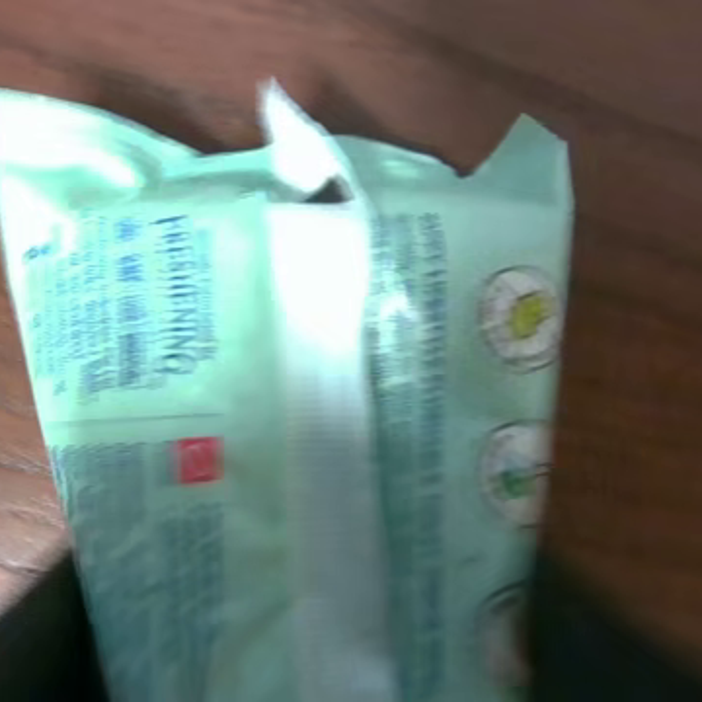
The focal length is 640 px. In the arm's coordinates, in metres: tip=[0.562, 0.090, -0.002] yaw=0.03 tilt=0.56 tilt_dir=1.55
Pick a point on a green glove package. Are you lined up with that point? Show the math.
Green glove package: pixel (293, 348)
Going straight down, the gripper lands at: (279, 580)
Gap right in the image ≈ 0.000 m
Gap up in the image ≈ 0.032 m
Image right, in the arm's axes = (cos(yaw), sin(yaw)) = (cos(0.03), sin(0.03)) = (1.000, 0.030)
Image up, in the arm's axes = (-sin(yaw), cos(yaw)) = (-0.030, 1.000)
Move = gap right × image right + gap up × image up = 0.000 × (1.000, 0.030) + 0.032 × (-0.030, 1.000) = (-0.001, 0.032) m
New position = tip + move = (0.562, 0.090) + (-0.001, 0.032) = (0.561, 0.122) m
Length of the move = √((-0.001)² + 0.032²) = 0.032 m
Lined up (within 0.02 m)? 0.032 ≥ 0.02, so no
